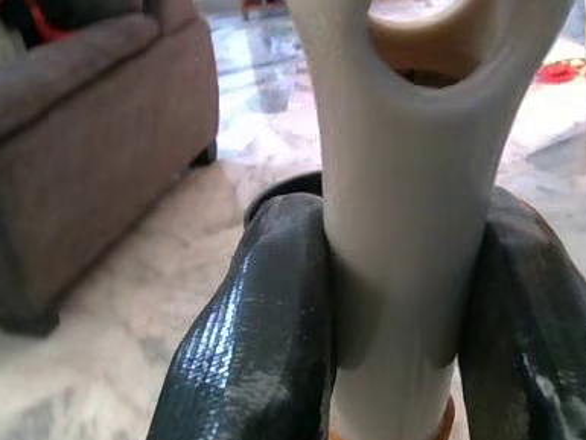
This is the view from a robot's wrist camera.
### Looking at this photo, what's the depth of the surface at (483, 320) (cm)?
7.3 centimetres.

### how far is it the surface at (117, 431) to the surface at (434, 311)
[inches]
46.9 inches.

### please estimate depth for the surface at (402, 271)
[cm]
7.5 centimetres.

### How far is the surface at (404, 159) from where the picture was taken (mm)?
64 millimetres.

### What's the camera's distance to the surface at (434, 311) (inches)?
3.2 inches.

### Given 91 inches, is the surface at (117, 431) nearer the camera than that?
Yes.

